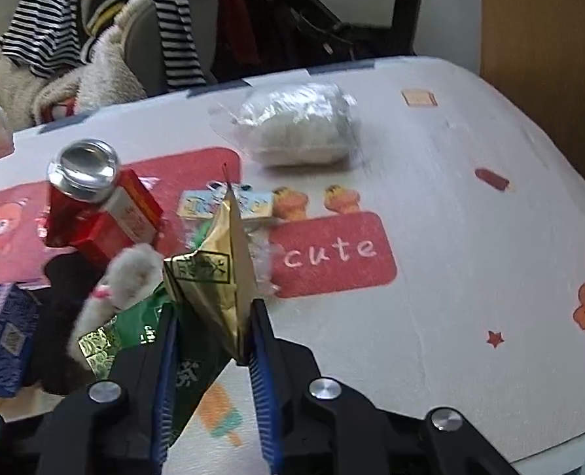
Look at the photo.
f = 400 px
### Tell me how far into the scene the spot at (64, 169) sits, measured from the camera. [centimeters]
28cm

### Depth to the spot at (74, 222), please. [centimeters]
29cm

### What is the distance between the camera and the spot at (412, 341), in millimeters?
251mm

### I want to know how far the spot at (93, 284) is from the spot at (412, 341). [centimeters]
23cm

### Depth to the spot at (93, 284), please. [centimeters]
27cm

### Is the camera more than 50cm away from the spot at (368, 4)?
yes

